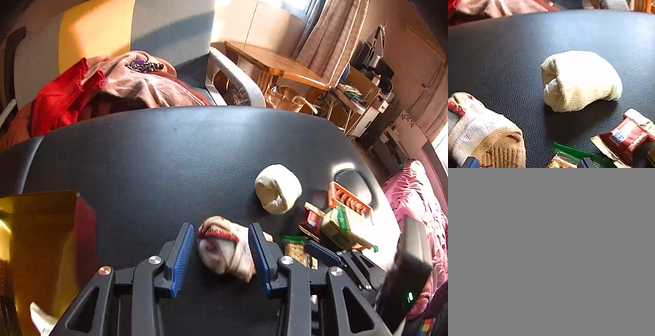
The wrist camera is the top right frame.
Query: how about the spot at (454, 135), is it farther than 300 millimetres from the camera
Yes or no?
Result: no
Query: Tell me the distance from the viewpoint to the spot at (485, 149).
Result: approximately 13.0 centimetres
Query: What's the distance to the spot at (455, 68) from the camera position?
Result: approximately 25.7 centimetres
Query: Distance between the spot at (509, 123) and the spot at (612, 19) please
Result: approximately 28.2 centimetres
